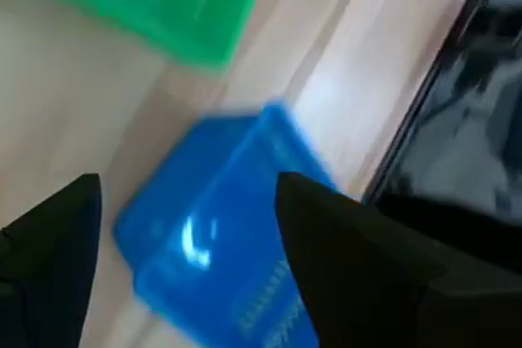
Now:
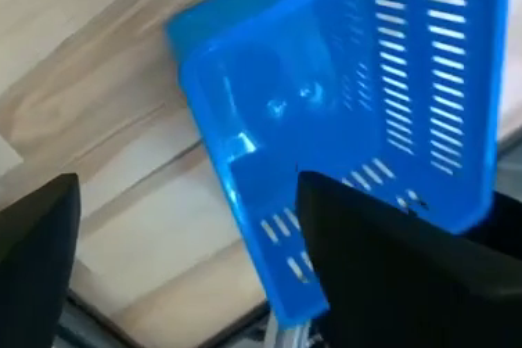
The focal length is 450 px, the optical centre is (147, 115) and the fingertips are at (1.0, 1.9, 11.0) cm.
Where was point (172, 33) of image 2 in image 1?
[119, 239]
